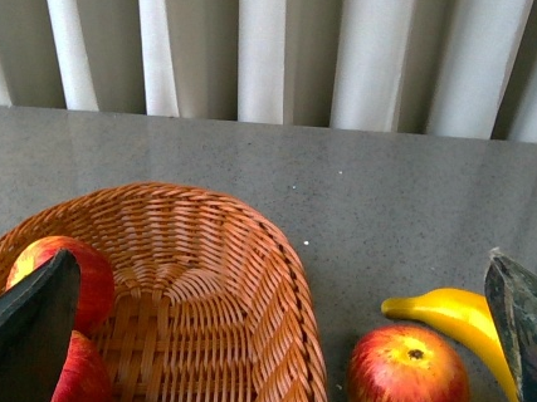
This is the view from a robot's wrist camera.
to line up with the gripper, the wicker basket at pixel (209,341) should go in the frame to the right.
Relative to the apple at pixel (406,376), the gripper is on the left.
